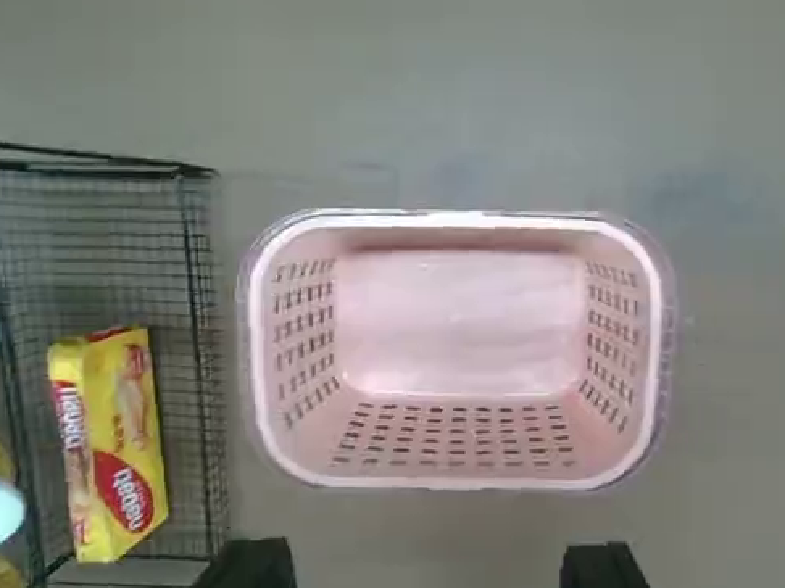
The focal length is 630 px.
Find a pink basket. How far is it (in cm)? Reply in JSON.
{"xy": [461, 432], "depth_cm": 54.8}
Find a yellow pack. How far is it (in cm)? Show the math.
Position in the image: (105, 443)
Opposite edges: (95, 335), (126, 553)
Size in pixels = √((126 - 95)² + (553 - 335)²) = 220 px
Actual size ≈ 20.4 cm
Distance = focal length × actual size / size in pixels = 630 × 20.4 / 220 = 58.4 cm
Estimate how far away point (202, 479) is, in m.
0.634
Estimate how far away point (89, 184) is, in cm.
57.6
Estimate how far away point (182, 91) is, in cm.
55.9
